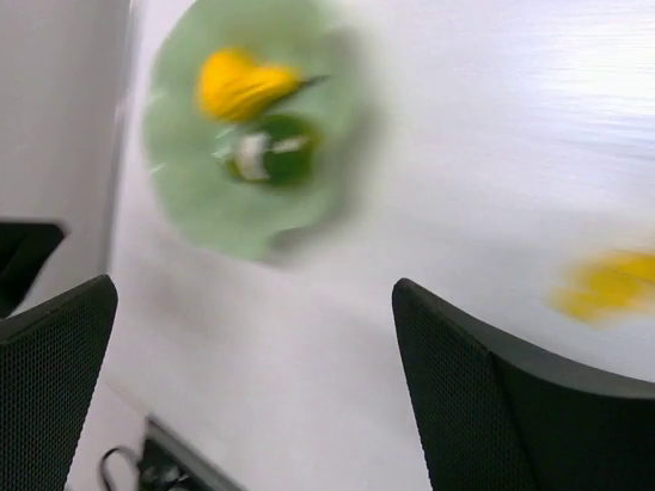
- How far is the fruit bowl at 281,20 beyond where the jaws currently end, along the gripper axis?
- 289 mm
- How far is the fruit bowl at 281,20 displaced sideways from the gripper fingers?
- Right by 11 mm
